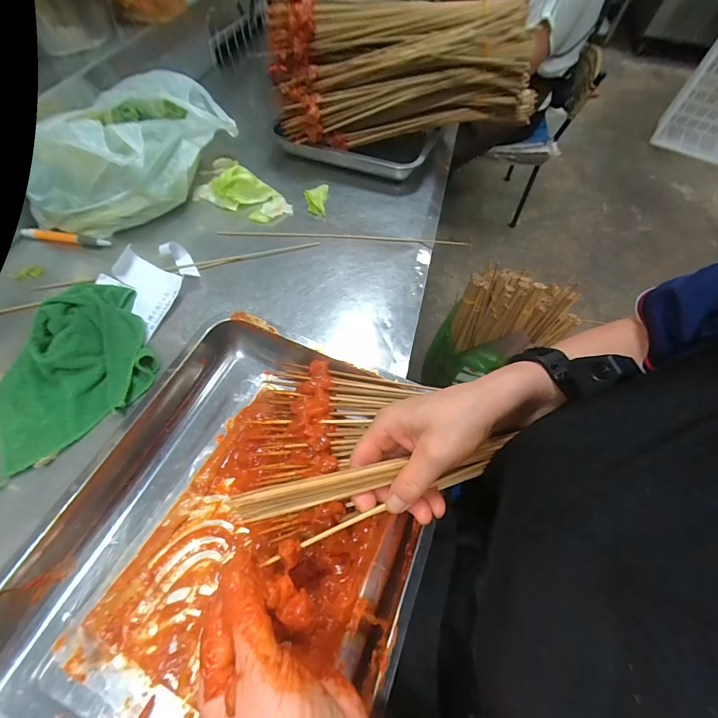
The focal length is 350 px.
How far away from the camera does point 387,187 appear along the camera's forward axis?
63.9 cm

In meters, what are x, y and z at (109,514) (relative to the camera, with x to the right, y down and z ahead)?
(-0.227, 0.140, 0.318)

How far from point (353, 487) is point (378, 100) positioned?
60.1 centimetres

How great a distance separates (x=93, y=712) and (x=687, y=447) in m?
0.414

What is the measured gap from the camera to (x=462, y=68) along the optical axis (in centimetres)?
52.5

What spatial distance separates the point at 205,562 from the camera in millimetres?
310

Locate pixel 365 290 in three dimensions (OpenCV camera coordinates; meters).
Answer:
(0.008, -0.096, 0.482)

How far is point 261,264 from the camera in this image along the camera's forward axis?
0.506 meters

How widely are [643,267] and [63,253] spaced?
1787mm

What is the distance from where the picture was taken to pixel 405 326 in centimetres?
45.6

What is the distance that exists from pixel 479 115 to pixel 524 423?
56.8cm

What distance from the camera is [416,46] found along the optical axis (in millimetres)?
511

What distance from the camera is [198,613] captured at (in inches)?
11.50

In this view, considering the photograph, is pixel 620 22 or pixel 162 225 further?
pixel 620 22

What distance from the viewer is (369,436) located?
0.858 feet

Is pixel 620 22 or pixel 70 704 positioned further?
pixel 620 22

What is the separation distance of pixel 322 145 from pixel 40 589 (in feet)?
2.231

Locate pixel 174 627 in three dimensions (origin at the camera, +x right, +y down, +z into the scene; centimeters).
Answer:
(-14.8, 21.4, 28.4)

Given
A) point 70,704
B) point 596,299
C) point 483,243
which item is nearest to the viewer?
point 70,704

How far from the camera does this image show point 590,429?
207 mm

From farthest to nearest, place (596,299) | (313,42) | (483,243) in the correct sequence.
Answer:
(483,243)
(596,299)
(313,42)

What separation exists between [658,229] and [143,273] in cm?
191.0

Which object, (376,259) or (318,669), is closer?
(318,669)
